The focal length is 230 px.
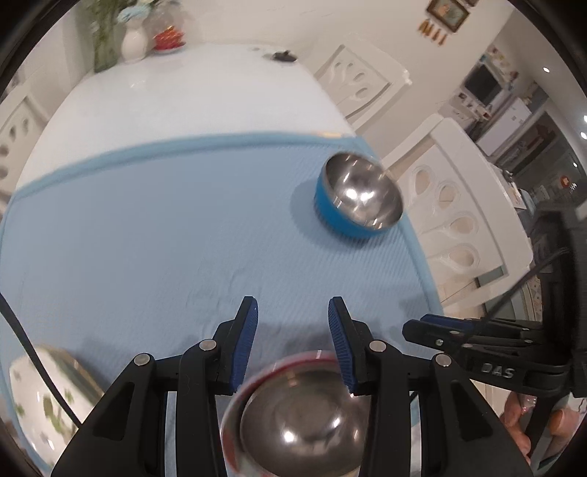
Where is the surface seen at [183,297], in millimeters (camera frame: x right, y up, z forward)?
(-112, -54, 215)

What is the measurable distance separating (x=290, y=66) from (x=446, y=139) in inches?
19.79

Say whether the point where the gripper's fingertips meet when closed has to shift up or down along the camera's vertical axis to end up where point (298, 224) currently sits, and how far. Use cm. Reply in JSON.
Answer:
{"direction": "up", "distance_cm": 6.2}

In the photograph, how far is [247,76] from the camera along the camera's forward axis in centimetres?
44.6

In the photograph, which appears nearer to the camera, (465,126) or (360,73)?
(360,73)

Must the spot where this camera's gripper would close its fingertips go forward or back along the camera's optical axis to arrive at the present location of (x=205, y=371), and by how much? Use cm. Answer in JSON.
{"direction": "back", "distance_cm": 6.7}

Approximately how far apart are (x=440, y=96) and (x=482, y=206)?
1.20 meters

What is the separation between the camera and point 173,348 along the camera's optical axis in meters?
0.19

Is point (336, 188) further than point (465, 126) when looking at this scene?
No

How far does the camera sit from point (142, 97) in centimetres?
33.4

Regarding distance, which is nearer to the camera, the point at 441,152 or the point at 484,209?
the point at 484,209

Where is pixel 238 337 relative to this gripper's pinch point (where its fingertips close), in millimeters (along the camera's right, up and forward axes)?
(-21, -3, -45)

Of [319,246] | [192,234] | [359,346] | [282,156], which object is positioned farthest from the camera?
[282,156]

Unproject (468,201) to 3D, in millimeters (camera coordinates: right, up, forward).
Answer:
(328, 83, 319)

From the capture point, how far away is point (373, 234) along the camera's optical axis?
0.862 feet

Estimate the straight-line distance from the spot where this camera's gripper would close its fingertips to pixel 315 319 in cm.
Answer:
12.7

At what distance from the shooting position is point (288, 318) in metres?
0.24

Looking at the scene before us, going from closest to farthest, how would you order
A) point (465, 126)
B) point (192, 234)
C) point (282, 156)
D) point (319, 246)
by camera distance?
point (192, 234), point (319, 246), point (282, 156), point (465, 126)

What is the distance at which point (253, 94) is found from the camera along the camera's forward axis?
16.14 inches

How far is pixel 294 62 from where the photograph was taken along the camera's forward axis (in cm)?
55.8

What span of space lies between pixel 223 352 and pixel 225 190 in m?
0.24

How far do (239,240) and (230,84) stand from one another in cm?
40.4

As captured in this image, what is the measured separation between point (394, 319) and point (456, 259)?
0.21 meters

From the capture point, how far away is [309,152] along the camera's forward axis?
34.6cm

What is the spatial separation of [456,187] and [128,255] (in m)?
0.53

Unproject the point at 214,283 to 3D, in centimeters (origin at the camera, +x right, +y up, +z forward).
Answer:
(-8.1, -4.0, 23.1)

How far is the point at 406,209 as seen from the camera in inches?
16.76
